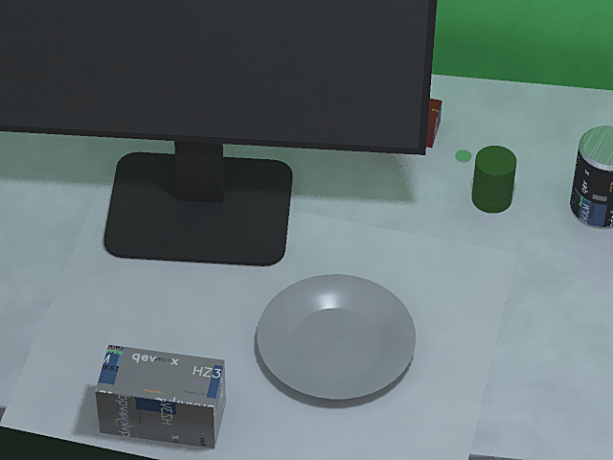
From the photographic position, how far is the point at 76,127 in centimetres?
244.0

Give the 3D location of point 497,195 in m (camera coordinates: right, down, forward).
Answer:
(0.233, -0.041, 2.520)

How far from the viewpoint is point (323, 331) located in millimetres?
2415

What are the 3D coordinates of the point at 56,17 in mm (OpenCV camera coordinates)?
(-279, -237, 2308)

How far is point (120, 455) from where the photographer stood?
3.11m

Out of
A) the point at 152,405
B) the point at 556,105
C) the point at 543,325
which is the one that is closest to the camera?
the point at 152,405

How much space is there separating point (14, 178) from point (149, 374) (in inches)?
16.44

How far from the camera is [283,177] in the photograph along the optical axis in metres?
2.57

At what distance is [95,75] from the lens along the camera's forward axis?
2.37 m

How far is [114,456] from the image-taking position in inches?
122.26

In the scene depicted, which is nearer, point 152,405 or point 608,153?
point 152,405

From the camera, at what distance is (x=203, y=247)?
249.0cm

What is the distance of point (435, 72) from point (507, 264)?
403 mm

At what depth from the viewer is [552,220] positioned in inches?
99.87

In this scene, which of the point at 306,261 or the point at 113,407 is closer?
the point at 113,407

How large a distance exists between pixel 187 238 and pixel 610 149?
0.52 metres

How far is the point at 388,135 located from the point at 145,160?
1.125ft
